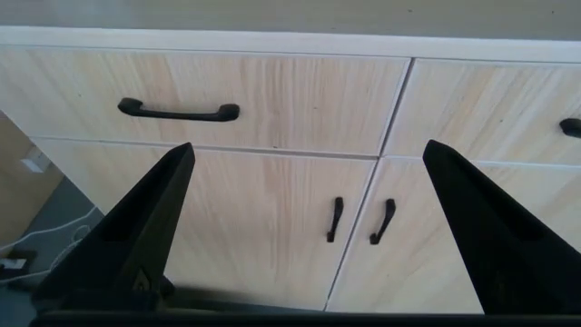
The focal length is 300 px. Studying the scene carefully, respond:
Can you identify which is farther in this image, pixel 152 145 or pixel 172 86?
pixel 152 145

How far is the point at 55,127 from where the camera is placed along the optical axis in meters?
0.38

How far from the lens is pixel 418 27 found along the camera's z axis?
267 millimetres

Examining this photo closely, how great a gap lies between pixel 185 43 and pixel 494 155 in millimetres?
393

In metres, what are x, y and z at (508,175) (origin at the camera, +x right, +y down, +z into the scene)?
(0.314, 0.020, 0.425)

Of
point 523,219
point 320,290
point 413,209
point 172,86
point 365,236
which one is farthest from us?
point 320,290

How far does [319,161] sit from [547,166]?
1.030 ft

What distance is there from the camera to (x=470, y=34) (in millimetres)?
262

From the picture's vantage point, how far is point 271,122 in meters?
0.34

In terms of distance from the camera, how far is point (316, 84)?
0.963ft

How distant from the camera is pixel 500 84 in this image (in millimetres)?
290

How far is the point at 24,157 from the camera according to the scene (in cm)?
117.2

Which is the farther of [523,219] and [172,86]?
[172,86]

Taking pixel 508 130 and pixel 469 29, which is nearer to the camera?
pixel 469 29

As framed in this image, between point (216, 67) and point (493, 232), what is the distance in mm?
260

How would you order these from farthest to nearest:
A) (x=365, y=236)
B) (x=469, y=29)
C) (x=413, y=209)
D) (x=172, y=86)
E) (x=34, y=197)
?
1. (x=34, y=197)
2. (x=365, y=236)
3. (x=413, y=209)
4. (x=172, y=86)
5. (x=469, y=29)

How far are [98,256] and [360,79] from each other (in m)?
0.27

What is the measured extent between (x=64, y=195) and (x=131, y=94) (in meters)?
1.25

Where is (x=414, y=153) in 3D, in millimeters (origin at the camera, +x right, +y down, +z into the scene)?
(159, -11, 381)

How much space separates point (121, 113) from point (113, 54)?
8.9 cm

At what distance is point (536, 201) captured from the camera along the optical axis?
0.48 meters

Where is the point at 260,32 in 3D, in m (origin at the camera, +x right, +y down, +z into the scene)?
(-0.025, -0.114, 0.265)

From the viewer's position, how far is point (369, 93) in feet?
0.99
